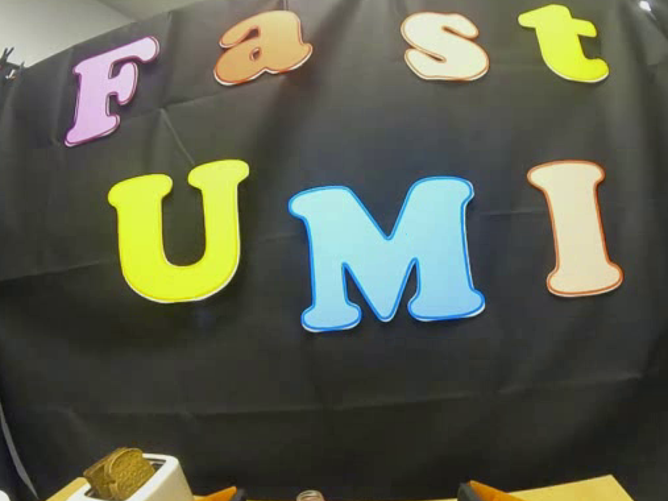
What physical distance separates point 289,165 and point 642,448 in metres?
0.99

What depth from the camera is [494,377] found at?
2.327 feet

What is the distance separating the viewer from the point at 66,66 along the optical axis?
910mm

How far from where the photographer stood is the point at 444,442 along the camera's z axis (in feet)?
2.31

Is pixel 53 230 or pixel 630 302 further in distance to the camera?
pixel 53 230

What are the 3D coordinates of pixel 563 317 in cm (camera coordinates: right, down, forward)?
(43.2, 12.8, 70.7)

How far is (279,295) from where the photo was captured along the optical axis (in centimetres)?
79.1

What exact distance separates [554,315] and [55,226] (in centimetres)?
109.9

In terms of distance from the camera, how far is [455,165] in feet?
2.61

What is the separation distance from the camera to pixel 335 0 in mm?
912

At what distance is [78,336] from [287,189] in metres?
0.59

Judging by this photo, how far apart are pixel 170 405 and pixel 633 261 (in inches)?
39.73

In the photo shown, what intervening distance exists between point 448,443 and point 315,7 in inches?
45.86

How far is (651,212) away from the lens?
712 millimetres

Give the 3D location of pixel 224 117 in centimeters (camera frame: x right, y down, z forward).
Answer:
(-23.3, -33.2, 86.1)

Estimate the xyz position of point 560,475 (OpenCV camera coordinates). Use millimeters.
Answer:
(459, 490, 646)

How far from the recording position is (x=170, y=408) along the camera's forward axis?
77.9 centimetres

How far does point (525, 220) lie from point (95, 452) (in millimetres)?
1106

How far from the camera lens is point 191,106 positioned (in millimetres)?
874
